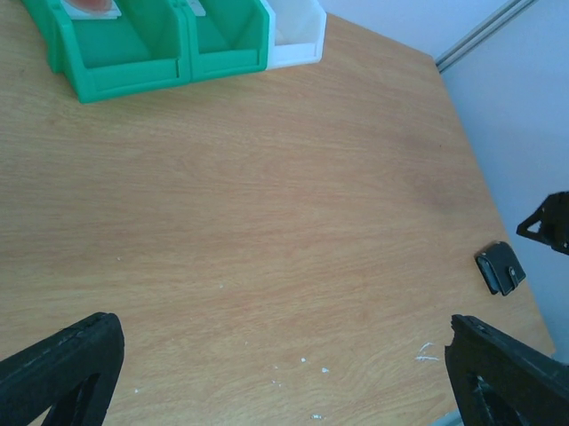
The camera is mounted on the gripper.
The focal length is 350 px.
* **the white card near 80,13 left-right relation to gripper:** left
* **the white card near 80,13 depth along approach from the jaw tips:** 35 cm
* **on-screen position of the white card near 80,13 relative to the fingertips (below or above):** above
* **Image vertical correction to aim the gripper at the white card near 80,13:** up
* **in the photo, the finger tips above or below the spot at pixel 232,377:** above
